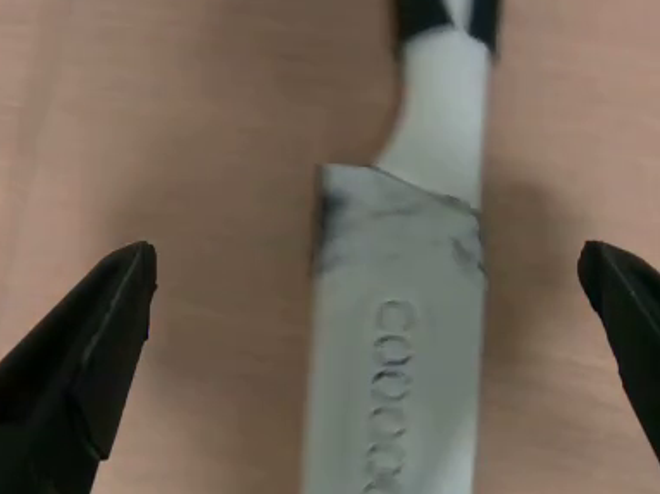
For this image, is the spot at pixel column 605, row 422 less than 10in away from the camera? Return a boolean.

True

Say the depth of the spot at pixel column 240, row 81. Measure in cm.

18.6cm

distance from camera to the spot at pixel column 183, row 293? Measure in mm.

171mm

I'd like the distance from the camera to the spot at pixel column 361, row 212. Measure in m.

0.157m

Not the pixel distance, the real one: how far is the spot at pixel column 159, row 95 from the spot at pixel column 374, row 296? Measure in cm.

9.7cm

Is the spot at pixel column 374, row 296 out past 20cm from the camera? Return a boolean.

False

